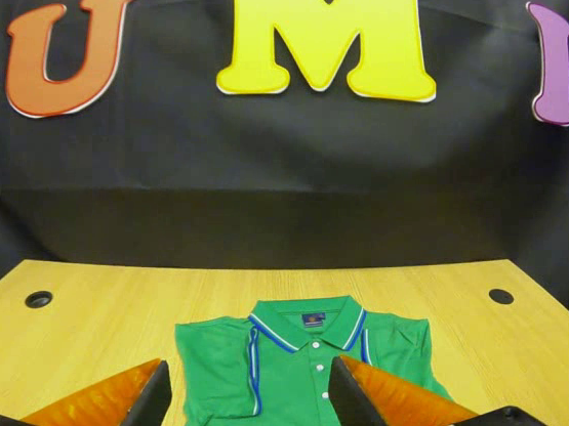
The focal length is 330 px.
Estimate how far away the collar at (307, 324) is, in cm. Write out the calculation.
True size ≈ 15.1 cm
Edge pixels: (254, 325), (363, 323)
Size in pixels = √((363 - 254)² + (325 - 323)²) = 109 px
Depth = focal length · true size / size in pixels = 330 · 15.1 / 109 = 45.7 cm
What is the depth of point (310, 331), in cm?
41.3
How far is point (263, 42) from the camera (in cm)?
41.3
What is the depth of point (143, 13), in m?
0.41
